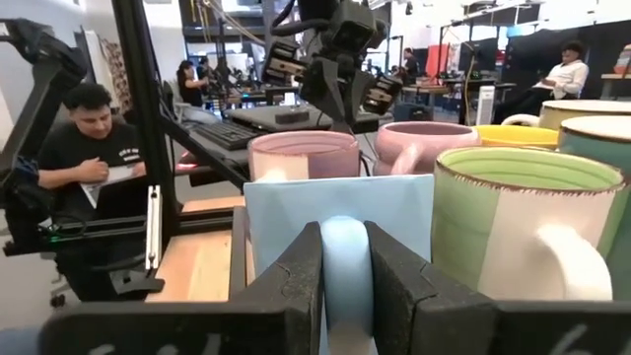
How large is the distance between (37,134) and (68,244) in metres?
0.211

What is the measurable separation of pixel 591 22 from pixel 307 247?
4.963 metres

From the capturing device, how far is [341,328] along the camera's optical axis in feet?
0.290

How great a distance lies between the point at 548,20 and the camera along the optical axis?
3.867m

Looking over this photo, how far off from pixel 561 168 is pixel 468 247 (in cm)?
8.0

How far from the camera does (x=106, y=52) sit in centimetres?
502.0

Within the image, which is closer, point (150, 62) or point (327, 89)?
point (327, 89)

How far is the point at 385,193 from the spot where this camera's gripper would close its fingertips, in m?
0.024

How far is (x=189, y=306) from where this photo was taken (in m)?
0.035

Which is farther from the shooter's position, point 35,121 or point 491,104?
point 491,104

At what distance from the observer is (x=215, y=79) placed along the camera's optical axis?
4.877 m

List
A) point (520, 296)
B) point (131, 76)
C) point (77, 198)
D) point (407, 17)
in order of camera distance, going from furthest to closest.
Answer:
point (407, 17)
point (77, 198)
point (131, 76)
point (520, 296)

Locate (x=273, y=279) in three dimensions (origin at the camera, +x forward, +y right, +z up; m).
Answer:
(0.066, -0.008, -0.021)

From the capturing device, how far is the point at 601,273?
11.8cm

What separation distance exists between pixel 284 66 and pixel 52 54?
0.512m

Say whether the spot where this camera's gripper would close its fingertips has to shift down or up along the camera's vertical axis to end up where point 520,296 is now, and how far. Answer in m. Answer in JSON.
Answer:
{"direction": "down", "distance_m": 0.037}

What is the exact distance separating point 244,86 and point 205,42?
0.962 m

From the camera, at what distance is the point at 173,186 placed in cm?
60.5

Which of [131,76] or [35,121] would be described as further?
[35,121]

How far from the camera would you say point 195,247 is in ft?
1.910

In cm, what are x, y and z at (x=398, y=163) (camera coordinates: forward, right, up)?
(23.8, 6.4, 1.3)

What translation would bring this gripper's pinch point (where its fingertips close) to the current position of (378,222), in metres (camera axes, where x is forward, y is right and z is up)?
(0.010, 0.014, 0.003)

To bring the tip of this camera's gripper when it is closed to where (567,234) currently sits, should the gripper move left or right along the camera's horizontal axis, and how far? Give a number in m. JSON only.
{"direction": "right", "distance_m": 0.094}

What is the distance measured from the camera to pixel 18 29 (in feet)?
1.825

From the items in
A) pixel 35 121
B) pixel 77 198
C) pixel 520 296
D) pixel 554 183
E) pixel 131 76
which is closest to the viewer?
pixel 520 296

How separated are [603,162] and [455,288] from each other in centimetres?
18.1

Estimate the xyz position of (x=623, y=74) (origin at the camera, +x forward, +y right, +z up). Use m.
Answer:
(3.068, 3.016, 1.032)
